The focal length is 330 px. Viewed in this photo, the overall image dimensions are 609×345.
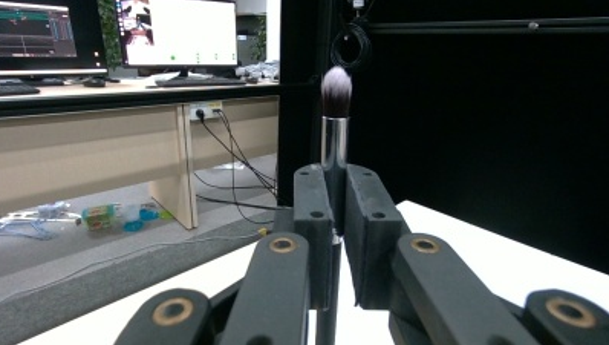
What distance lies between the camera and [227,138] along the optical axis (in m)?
1.74

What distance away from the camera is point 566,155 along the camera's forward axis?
0.95 m

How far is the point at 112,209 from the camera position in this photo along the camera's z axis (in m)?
1.83

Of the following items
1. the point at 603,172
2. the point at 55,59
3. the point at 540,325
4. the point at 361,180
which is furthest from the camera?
the point at 55,59

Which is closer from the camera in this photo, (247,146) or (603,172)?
(603,172)

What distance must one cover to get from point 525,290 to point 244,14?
14.745 ft

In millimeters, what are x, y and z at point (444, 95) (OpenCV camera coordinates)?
(490, -268, 1156)

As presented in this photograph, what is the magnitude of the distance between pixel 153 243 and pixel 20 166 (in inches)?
25.72

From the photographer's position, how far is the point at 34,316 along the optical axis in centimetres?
120.2

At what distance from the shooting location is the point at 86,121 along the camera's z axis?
4.294 ft

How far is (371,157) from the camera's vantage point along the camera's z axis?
1423 mm

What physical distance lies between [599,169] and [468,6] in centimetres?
61.0

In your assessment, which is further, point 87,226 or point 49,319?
point 87,226

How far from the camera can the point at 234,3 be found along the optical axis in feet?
5.83

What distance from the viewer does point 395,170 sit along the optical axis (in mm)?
1357

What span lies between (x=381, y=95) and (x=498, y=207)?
58.5 cm

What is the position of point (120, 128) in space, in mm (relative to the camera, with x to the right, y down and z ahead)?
(-779, -188, 1399)

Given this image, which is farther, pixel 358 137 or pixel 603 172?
pixel 358 137

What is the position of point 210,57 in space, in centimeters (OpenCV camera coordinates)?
(-51.7, -63.0, 181.7)

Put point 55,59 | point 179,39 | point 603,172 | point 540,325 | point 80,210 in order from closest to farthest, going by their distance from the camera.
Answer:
point 540,325, point 603,172, point 55,59, point 179,39, point 80,210

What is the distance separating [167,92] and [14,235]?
53.41 inches

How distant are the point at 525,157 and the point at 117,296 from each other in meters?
1.56

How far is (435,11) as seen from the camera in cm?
111.7
